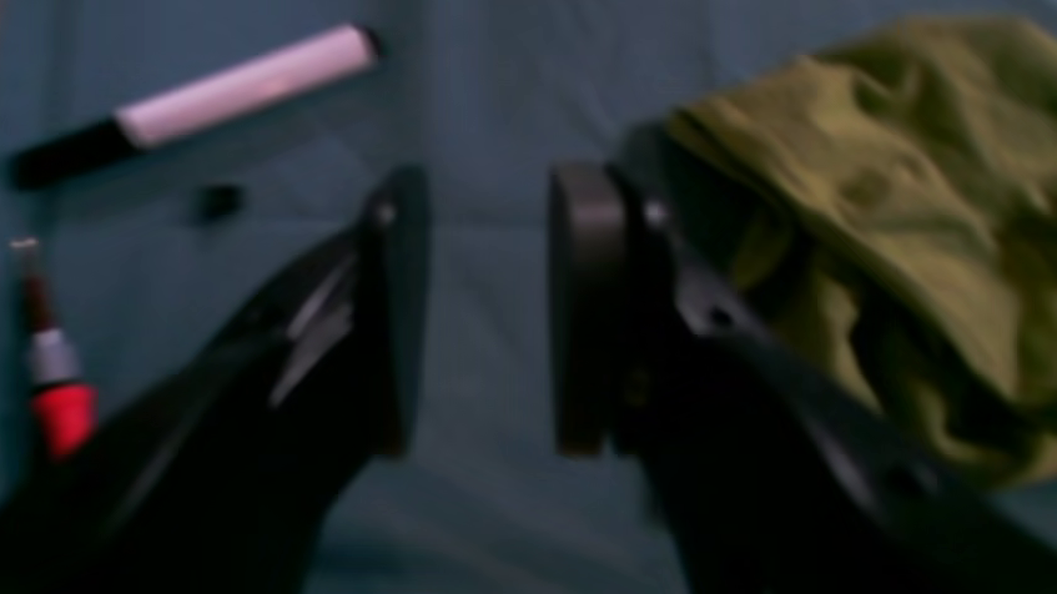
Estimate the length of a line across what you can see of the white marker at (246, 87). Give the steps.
True span ≈ 14.6 cm
Opposite edges: (12, 175), (375, 40)
Apparent span = sqrt((375 - 12)^2 + (175 - 40)^2) = 387 px
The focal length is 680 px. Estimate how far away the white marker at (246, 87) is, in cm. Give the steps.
Depth = focal length * true span / apparent span = 680 * 14.6 / 387 = 25.7 cm
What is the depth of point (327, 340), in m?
0.08
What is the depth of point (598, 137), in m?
0.30
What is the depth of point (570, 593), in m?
0.25
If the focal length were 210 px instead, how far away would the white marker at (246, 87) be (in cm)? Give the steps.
Depth = focal length * true span / apparent span = 210 * 14.6 / 387 = 7.9 cm
